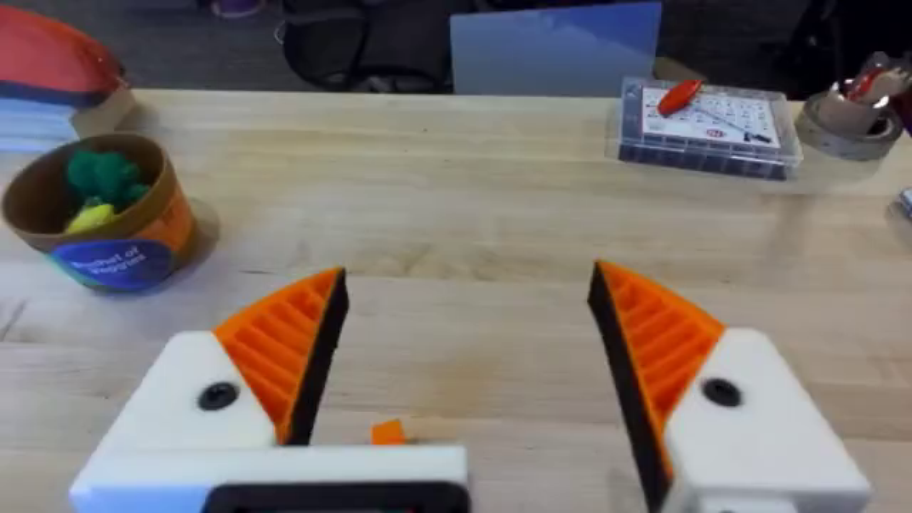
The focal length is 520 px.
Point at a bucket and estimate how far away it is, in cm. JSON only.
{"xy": [118, 257], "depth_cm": 45.9}
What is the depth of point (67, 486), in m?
0.389
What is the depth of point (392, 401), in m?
0.428
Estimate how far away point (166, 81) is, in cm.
254.5
